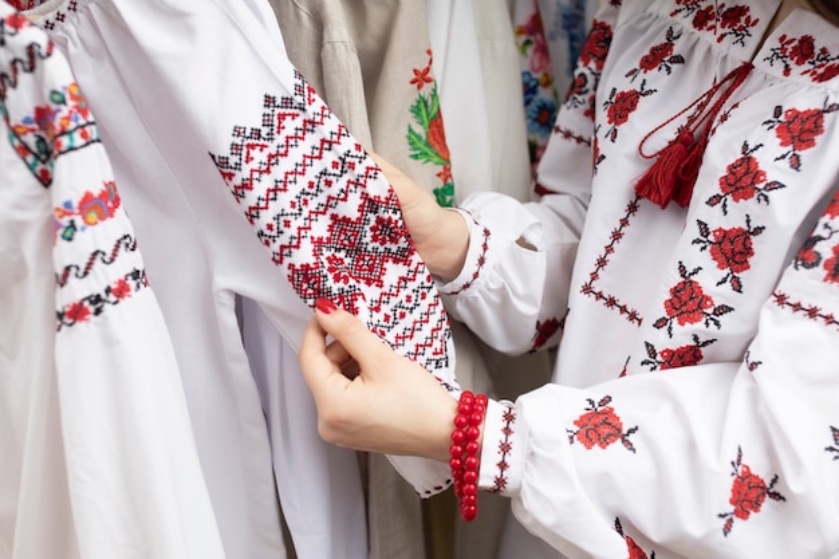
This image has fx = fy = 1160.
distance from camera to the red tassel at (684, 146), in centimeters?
around 81 cm

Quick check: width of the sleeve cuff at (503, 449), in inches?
around 1 in

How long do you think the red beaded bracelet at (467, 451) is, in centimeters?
around 8 cm

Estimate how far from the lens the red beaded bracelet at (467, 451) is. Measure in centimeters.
around 75 cm

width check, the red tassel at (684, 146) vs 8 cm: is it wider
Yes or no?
no

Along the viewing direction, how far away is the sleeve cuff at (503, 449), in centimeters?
around 75 cm

